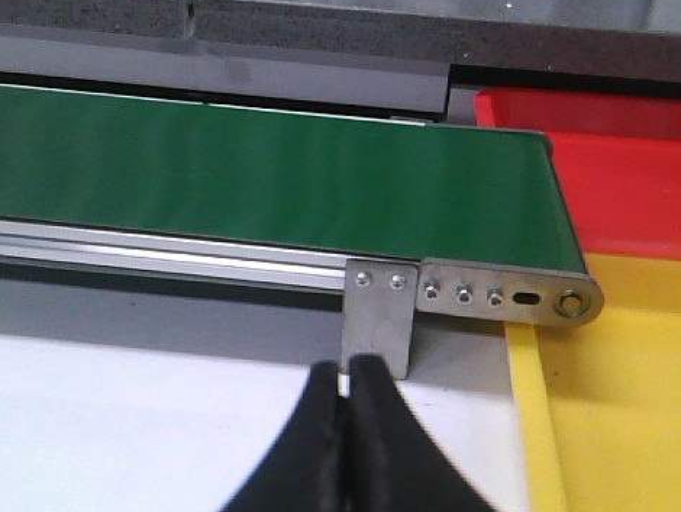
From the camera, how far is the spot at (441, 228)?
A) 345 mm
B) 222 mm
A) 345 mm
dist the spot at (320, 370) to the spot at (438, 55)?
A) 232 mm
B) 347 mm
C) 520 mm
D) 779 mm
C) 520 mm
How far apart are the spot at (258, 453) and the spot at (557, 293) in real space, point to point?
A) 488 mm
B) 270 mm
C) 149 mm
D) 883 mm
C) 149 mm
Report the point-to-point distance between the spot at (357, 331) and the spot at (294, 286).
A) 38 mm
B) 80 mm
A) 38 mm
